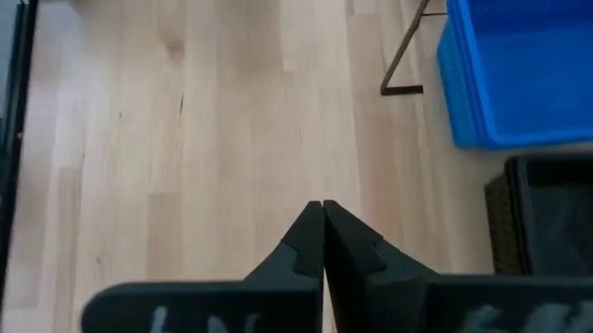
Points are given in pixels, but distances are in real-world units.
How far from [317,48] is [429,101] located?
0.170 meters

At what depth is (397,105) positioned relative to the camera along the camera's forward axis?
15.94 inches

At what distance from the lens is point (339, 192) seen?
389 mm

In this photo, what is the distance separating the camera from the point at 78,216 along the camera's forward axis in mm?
399

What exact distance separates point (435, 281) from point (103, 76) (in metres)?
0.516

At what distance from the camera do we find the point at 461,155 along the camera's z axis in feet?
1.282

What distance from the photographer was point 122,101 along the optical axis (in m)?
0.424

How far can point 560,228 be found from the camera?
0.350 m

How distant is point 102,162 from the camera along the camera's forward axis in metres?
0.410

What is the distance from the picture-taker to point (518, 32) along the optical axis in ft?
1.262

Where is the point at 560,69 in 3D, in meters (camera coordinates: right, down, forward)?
(0.329, -0.122, 0.372)

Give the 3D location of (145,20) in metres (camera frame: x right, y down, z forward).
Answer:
(-0.226, -0.219, 0.445)

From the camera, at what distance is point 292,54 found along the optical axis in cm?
42.4

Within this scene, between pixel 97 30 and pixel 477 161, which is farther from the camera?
pixel 97 30

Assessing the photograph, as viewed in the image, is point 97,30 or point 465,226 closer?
point 465,226

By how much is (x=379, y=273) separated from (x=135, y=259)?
40.7 cm

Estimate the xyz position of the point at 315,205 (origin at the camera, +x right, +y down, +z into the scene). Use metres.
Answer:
(0.006, 0.013, 0.100)

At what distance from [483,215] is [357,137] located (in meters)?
0.187

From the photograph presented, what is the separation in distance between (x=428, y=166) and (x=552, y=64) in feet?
0.650

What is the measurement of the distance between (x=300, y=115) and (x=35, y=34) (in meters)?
0.420
